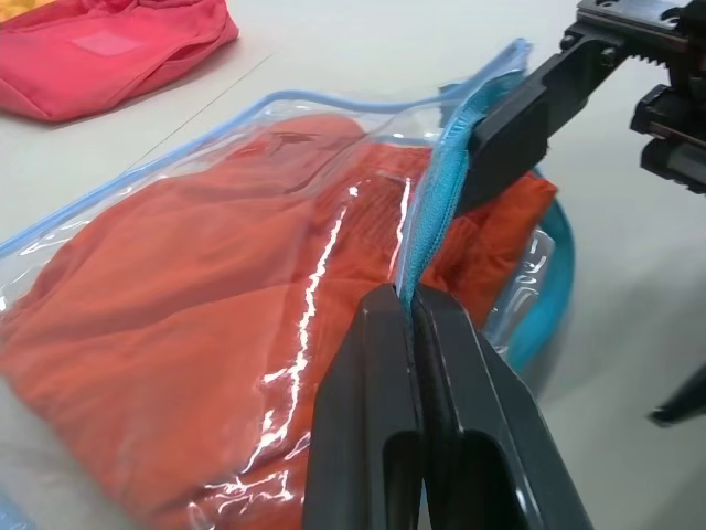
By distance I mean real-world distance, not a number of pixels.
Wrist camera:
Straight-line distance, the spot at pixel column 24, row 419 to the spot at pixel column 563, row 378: 7.9 in.
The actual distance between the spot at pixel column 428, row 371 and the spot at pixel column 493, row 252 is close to 3.9 in.
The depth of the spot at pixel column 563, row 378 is 6.6 in.
